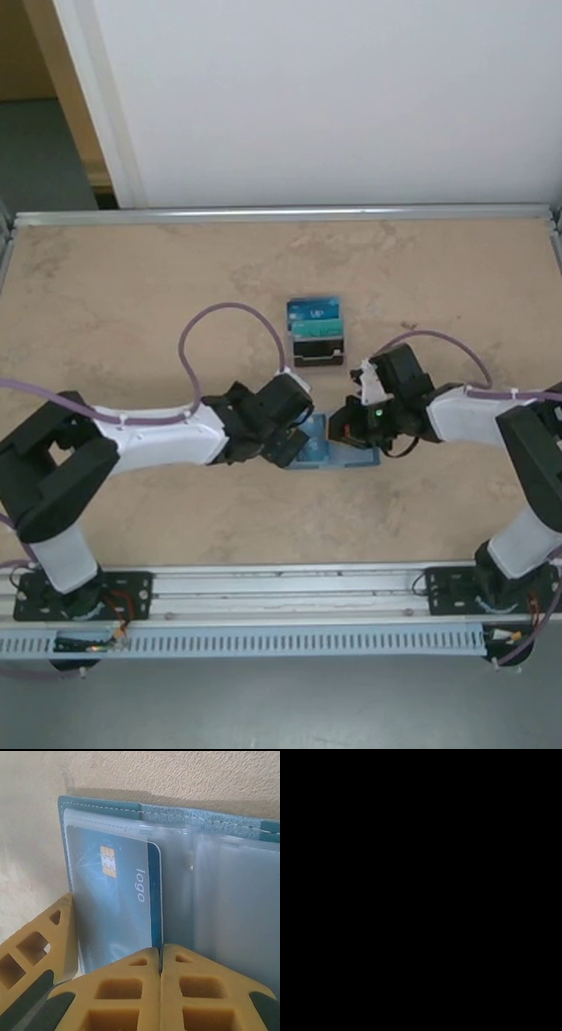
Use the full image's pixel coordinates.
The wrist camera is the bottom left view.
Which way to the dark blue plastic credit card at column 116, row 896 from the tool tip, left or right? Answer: Left for the dark blue plastic credit card at column 116, row 896.
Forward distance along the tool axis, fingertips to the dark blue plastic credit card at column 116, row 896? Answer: Approximately 2 centimeters.
